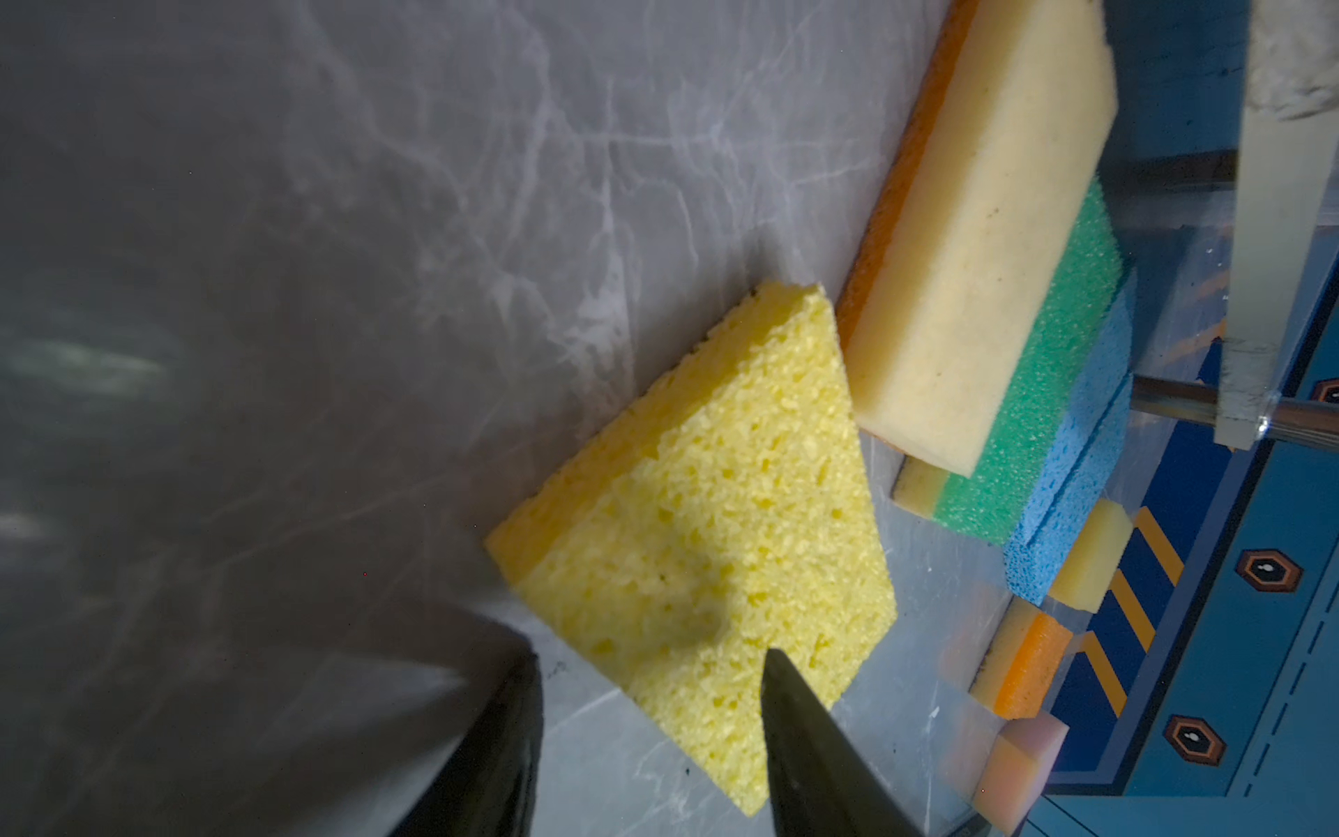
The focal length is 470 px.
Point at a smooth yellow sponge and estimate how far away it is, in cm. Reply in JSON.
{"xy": [1081, 585], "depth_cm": 31.4}
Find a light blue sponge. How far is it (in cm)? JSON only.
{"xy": [1034, 559], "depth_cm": 25.4}
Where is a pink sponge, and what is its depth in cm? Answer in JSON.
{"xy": [1029, 739], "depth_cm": 41.2}
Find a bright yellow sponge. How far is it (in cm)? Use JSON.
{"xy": [694, 547], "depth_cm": 9.2}
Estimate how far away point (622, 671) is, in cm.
8.8
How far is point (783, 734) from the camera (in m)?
0.079
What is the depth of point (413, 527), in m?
0.075
